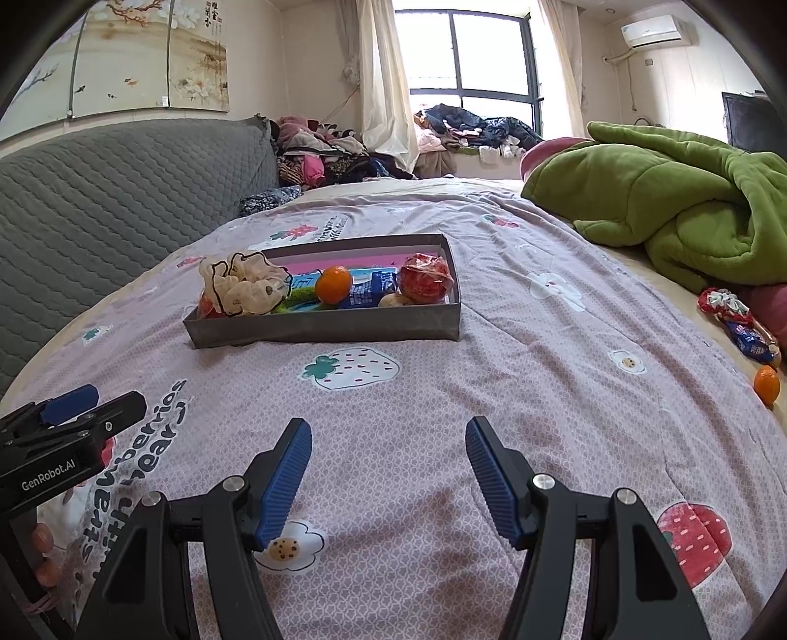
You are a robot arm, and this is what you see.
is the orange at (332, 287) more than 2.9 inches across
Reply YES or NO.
NO
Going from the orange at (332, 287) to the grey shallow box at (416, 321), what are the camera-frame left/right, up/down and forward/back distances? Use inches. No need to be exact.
3 inches to the right / 1 inch down / 1 inch back
